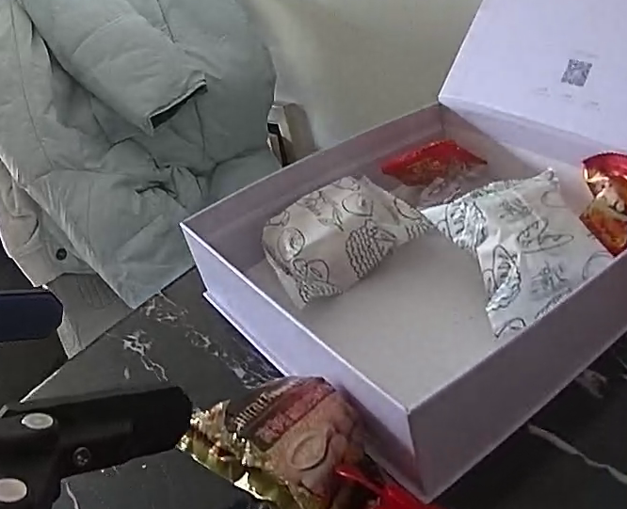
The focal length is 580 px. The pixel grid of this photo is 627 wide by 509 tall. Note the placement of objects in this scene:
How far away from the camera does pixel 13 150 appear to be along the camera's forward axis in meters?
0.729

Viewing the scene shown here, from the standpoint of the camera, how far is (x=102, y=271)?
76.1 centimetres

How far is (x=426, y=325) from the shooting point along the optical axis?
31.1cm

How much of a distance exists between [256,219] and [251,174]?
1.991 ft

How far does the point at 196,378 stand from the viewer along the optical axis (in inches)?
12.97

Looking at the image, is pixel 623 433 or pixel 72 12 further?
pixel 72 12

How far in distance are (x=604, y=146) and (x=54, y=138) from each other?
2.265 feet

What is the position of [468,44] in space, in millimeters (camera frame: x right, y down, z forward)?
(114, -171, 429)

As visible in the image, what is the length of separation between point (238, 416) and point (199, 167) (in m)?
0.757

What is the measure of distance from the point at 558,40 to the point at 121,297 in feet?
2.065

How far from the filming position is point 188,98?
0.845 meters

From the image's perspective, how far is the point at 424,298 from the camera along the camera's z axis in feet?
1.083

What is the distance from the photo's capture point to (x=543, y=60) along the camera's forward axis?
37.0 cm

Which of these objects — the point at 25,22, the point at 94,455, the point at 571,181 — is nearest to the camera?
the point at 94,455

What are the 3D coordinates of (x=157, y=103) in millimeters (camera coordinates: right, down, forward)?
(-226, -220, 793)

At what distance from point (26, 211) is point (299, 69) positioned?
0.480 m

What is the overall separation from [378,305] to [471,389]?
0.129 m

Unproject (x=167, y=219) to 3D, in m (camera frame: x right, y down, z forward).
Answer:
(-0.216, -0.057, 0.839)

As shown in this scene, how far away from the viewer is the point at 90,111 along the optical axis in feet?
2.688

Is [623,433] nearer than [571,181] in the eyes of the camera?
Yes

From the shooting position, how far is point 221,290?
350mm

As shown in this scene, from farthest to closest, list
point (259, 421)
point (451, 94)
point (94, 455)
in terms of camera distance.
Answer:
point (451, 94) > point (259, 421) > point (94, 455)
